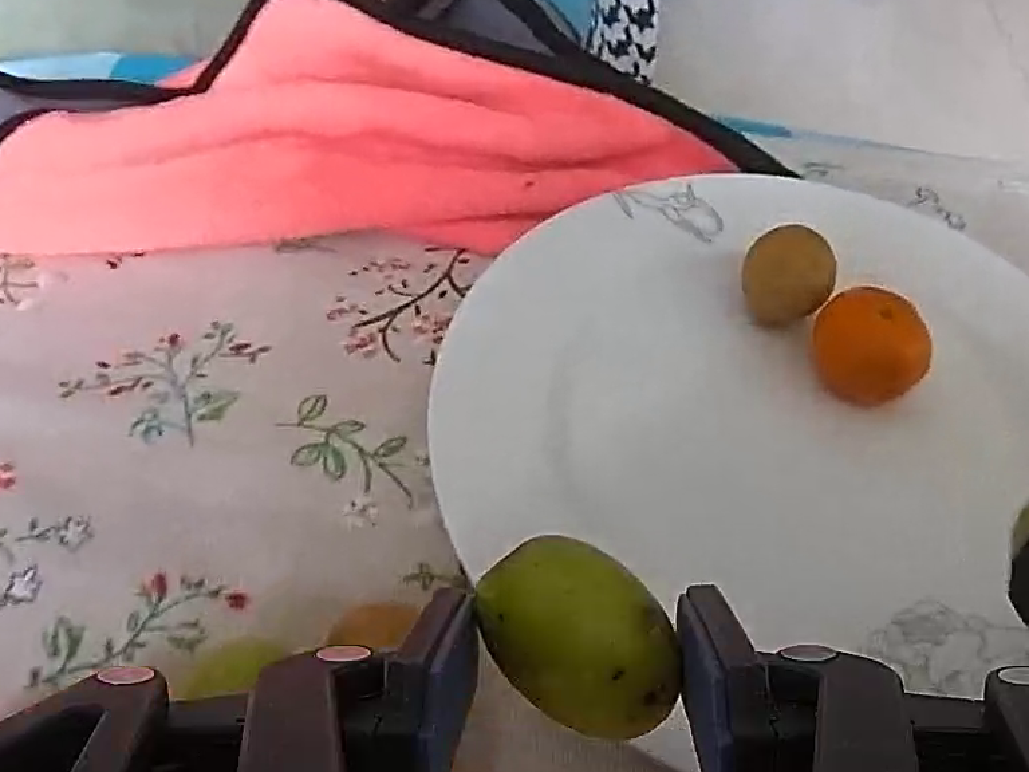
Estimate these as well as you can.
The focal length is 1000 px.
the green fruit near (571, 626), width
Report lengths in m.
0.024
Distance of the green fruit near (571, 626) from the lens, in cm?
13.8
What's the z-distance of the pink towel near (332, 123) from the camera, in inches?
11.6
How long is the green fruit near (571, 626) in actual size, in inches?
1.3
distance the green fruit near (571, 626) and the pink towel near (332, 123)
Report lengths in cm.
20.7
